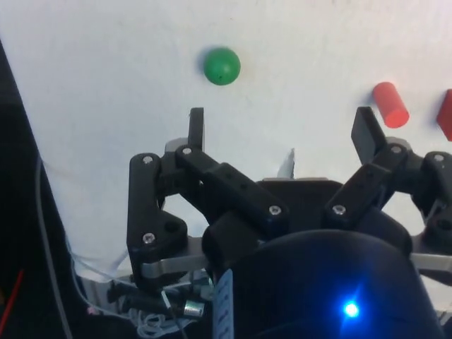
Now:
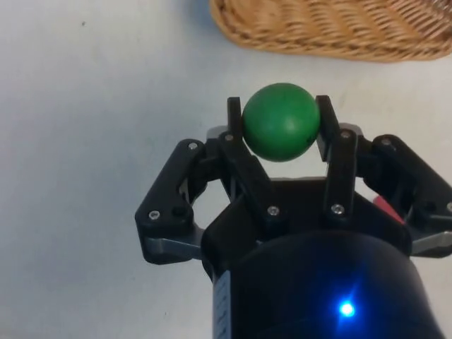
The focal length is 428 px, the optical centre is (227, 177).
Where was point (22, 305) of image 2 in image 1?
[91, 167]
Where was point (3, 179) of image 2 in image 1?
[78, 63]
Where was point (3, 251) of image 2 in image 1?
[77, 122]
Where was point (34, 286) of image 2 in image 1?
[101, 152]
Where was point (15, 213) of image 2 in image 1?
[87, 91]
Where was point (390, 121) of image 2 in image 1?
[389, 20]
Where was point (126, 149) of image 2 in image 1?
[172, 40]
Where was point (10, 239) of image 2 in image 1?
[82, 113]
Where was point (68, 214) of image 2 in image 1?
[127, 94]
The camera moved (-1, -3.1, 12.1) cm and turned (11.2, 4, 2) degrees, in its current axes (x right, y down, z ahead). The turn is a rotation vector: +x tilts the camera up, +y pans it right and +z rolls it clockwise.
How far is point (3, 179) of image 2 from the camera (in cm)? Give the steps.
In image 1: (78, 63)
Lens distortion: small
Without the rotation = (78, 63) rotated by (-11.2, -4, -2) degrees = (46, 153)
Parallax in x = 46 - 3 = 43 px
Pixels from centre = 46 - 227 = -181 px
Depth = (focal length × move right - pixels from centre × move ahead) / parallax = (428 × (-1) - (-181) × 12.1) / 43 = (-428 - (-2190.1)) / 43 = 1762.1 / 43 = 41.0 cm
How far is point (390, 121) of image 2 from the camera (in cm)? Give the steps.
In image 1: (389, 20)
Lens distortion: small
Without the rotation = (389, 20) rotated by (-11.2, -4, -2) degrees = (345, 107)
Parallax in x = 345 - 390 = -45 px
Pixels from centre = 345 - 227 = 118 px
Depth = (focal length × move right - pixels from centre × move ahead) / parallax = (428 × (-1) - 118 × 12.1) / (-45) = (-428 - 1427.8) / (-45) = -1855.8 / (-45) = 41.2 cm
